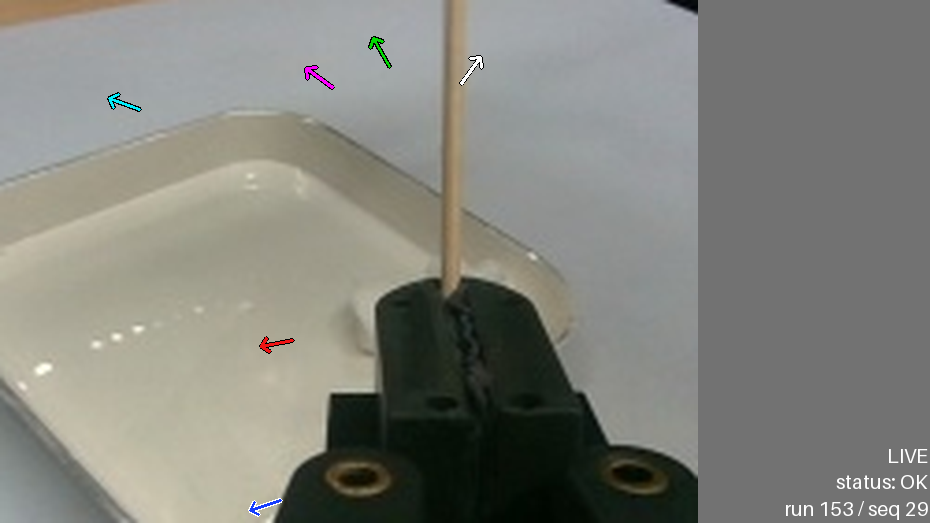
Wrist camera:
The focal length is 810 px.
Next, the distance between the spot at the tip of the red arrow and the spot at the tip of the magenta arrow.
18.9 cm

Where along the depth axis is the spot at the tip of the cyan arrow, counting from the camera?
33.9 cm

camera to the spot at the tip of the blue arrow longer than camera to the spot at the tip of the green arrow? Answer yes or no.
No

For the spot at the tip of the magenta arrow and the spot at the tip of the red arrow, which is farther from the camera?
The spot at the tip of the magenta arrow

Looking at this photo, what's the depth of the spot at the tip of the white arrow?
42.0 cm

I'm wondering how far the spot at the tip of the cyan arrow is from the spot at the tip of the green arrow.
14.5 cm

